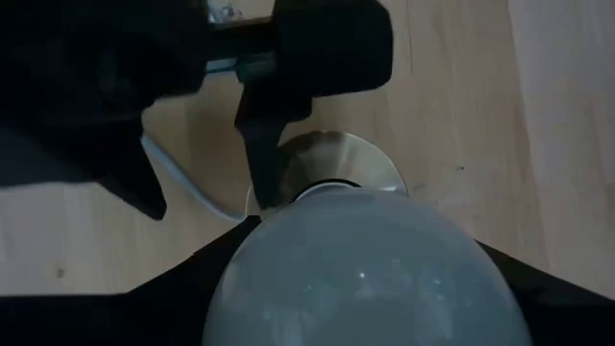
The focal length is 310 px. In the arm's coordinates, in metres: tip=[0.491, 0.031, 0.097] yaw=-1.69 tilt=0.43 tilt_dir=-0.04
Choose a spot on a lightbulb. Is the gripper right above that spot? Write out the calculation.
Lightbulb: pixel (359, 265)
Where the gripper would land: (338, 230)
Gap right in the image ≈ 0.000 m
Gap up in the image ≈ -0.002 m
Image right, in the arm's axes = (cos(yaw), sin(yaw)) = (cos(-1.69), sin(-1.69)) = (-0.119, -0.993)
Image up, in the arm's axes = (-sin(yaw), cos(yaw)) = (0.993, -0.119)
Move = gap right * image right + gap up * image up = 0.000 * (-0.119, -0.993) + (-0.002) * (0.993, -0.119) = (-0.002, 0.000) m
Target = tip + move = (0.491, 0.031) + (-0.002, 0.000) = (0.489, 0.031) m
Length of the move = sqrt((-0.002)^2 + 0.000^2) = 0.002 m
Lined up (within 0.02 m)? 0.002 < 0.02, so yes
